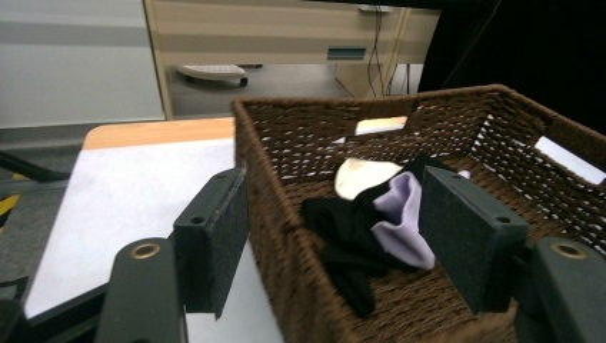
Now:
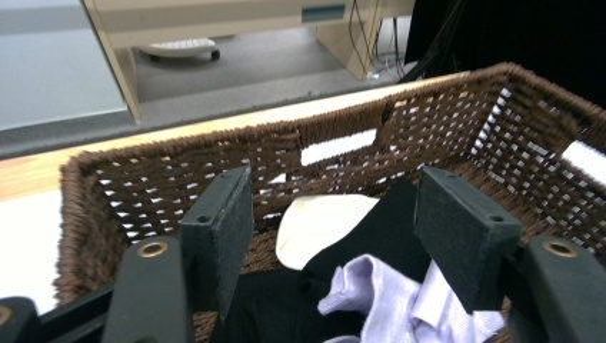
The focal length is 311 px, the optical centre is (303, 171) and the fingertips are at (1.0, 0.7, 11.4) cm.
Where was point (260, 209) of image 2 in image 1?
[324, 162]
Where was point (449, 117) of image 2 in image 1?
[456, 117]
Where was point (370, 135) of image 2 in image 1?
[402, 120]
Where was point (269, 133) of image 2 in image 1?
[342, 104]
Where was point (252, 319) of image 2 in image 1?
[329, 217]
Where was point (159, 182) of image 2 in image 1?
[272, 125]
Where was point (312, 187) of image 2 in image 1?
[360, 151]
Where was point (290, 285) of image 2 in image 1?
[346, 207]
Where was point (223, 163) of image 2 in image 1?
[311, 120]
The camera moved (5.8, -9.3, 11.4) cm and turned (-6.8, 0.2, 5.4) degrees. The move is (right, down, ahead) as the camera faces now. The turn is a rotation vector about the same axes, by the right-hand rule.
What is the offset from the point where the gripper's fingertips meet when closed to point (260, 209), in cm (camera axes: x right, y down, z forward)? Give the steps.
Same point in image 1: (324, 162)
Lens distortion: small
With the camera's turn undone = (324, 162) rotated by (6.8, -0.2, -5.4) degrees = (320, 123)
Shift in y = 123 - 209 = -86 px
Pixels from centre = 123 - 171 = -48 px
Depth = (focal length · move down - pixels from centre · move ahead) / shift = (311 · (-9.3) - (-48) · 11.4) / (-86) = (-2892.3 - (-547.2)) / (-86) = -2345.1 / (-86) = 27.3 cm
Right of the camera = (x - centre x) · depth / focal length = (260 - 303) · 27.3 / 311 = -3.8 cm
Down from the camera = (y - centre y) · depth / focal length = (209 - 171) · 27.3 / 311 = 3.3 cm
From the fingertips = (right, down, depth) - fingertips = (-3.8, 3.3, 27.3) - (1.0, 0.7, 11.4) = (-4.8, 2.6, 15.9) cm
Is that point where the fingertips would close? no
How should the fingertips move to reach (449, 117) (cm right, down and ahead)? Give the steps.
Same point in image 1: (456, 117)
Lens distortion: small
With the camera's turn undone = (456, 117) rotated by (6.8, -0.2, -5.4) degrees = (452, 63)
Shift in y = 63 - 117 = -54 px
Pixels from centre = 63 - 171 = -108 px
Depth = (focal length · move down - pixels from centre · move ahead) / shift = (311 · (-9.3) - (-108) · 11.4) / (-54) = (-2892.3 - (-1231.2)) / (-54) = -1661.1 / (-54) = 30.8 cm
Right of the camera = (x - centre x) · depth / focal length = (449 - 303) · 30.8 / 311 = 14.5 cm
Down from the camera = (y - centre y) · depth / focal length = (117 - 171) · 30.8 / 311 = -5.3 cm
From the fingertips = (right, down, depth) - fingertips = (14.5, -5.3, 30.8) - (1.0, 0.7, 11.4) = (13.5, -6.0, 19.4) cm
Is that point where the fingertips would close? no
